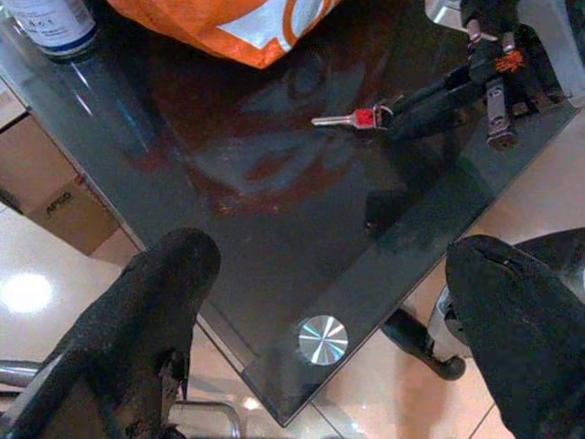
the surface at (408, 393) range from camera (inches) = 27.7
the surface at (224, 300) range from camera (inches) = 9.4
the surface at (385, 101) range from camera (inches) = 10.8
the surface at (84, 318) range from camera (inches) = 2.5
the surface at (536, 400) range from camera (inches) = 2.6
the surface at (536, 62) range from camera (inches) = 6.6
